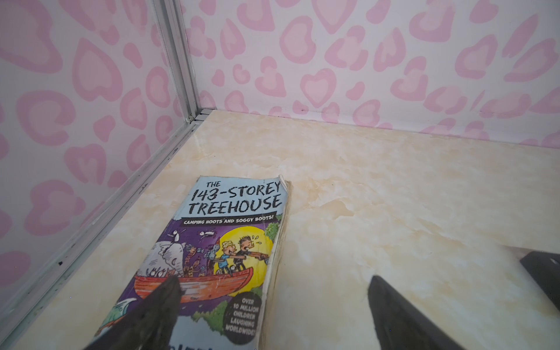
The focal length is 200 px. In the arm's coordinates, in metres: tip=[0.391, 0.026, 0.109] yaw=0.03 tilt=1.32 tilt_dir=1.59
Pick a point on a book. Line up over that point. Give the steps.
Book: pixel (230, 236)
Where the gripper would land: (268, 328)
Gap right in the image ~ -0.037 m
Gap up in the image ~ 0.070 m
Image right, in the arm's axes = (cos(yaw), sin(yaw)) = (cos(0.03), sin(0.03)) = (1.000, 0.030)
Image up, in the arm's axes = (-sin(yaw), cos(yaw)) = (-0.030, 1.000)
Move = gap right * image right + gap up * image up = -0.037 * (1.000, 0.030) + 0.070 * (-0.030, 1.000) = (-0.039, 0.069) m
New position = tip + move = (0.391, 0.026) + (-0.039, 0.069) = (0.352, 0.095) m
Distance to move = sqrt((-0.039)**2 + 0.069**2) = 0.079 m
Already lined up (within 0.02 m)? 0.079 >= 0.02, so no
